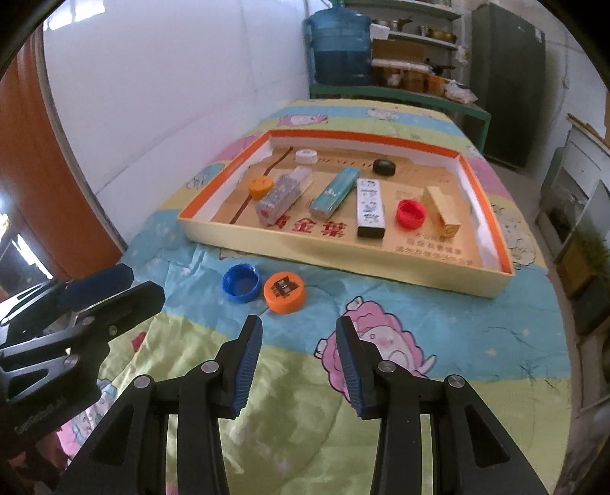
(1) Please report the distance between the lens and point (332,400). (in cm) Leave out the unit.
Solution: 12
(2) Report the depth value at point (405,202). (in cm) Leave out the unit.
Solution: 21
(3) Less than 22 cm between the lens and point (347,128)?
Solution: nope
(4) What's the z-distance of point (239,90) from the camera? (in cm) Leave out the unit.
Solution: 39
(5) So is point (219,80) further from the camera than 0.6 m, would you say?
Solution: nope
